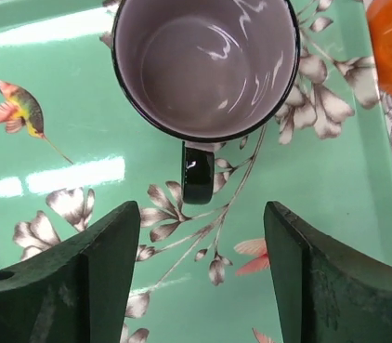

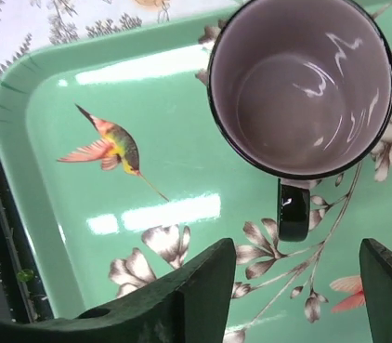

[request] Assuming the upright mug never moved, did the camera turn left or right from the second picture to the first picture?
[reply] Right
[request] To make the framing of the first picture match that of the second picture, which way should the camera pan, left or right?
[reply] Left
